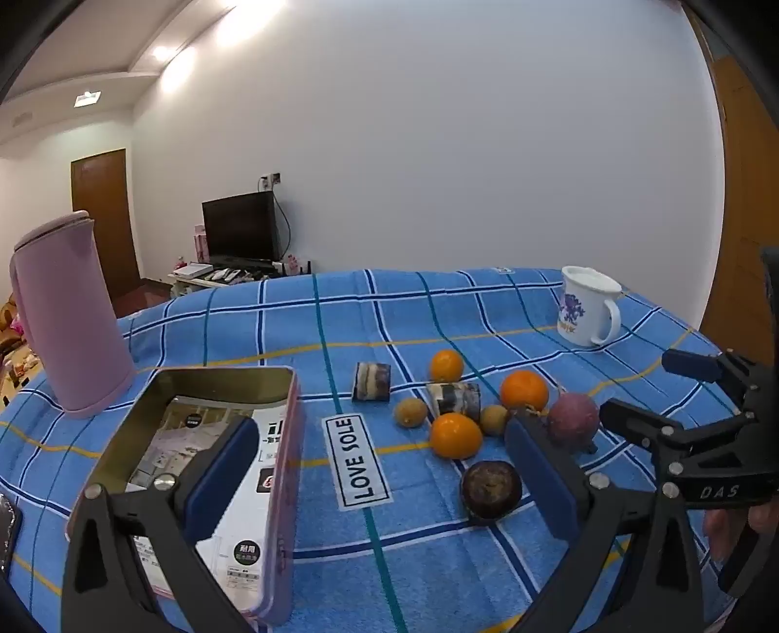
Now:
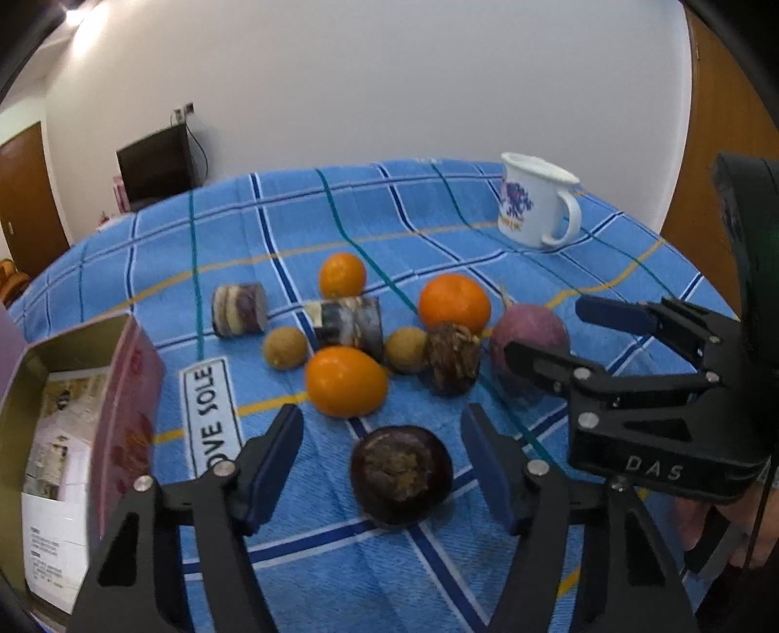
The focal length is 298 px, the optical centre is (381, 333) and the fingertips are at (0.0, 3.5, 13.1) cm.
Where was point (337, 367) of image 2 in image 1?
[453, 425]
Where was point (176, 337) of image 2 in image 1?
[314, 394]
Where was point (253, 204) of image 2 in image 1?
[369, 297]
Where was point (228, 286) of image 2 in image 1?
[368, 363]
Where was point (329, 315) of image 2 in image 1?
[447, 392]
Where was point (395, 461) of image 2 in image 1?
[491, 478]
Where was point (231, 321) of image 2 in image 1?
[370, 389]
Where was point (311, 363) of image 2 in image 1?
[436, 422]
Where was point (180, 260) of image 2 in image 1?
[308, 332]
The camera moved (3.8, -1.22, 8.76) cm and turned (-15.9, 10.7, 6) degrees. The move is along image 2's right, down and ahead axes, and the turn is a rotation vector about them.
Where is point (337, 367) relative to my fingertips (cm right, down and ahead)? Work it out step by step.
In image 1: (453, 425)
Lens distortion: too large to triangulate
Estimated depth ≈ 13.8 cm
Right of the camera = (x - centre x) × depth / focal length = (337 - 381) × 13.8 / 298 = -2.0 cm
Down from the camera = (y - centre y) × depth / focal length = (367 - 333) × 13.8 / 298 = 1.6 cm
Offset = (right, down, depth) - fingertips = (-2.0, 1.6, 13.8) - (0.0, 3.5, 13.1) = (-2.0, -1.9, 0.7) cm
Between the fingers? maybe
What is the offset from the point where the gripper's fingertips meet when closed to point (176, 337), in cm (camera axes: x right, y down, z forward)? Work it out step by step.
In image 1: (314, 394)
Lens distortion: too large to triangulate
Estimated depth ≈ 18.6 cm
Right of the camera ≈ -15.5 cm
Down from the camera ≈ 0.3 cm
Offset = (right, down, depth) - fingertips = (-15.5, 0.3, 18.6) - (0.0, 3.5, 13.1) = (-15.5, -3.2, 5.5) cm
Between the fingers? no
